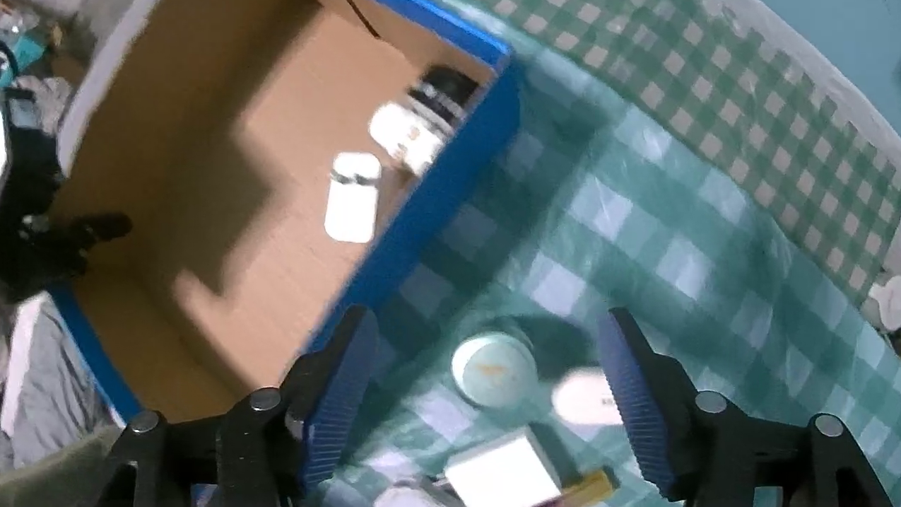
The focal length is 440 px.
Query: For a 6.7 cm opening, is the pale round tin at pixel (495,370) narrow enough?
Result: Yes
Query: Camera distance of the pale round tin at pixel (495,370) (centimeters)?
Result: It's roughly 20.9 cm from the lens.
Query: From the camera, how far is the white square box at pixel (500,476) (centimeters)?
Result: That's 23.3 cm.
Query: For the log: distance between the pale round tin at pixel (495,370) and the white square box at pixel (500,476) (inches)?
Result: Roughly 3.5 in in a straight line.
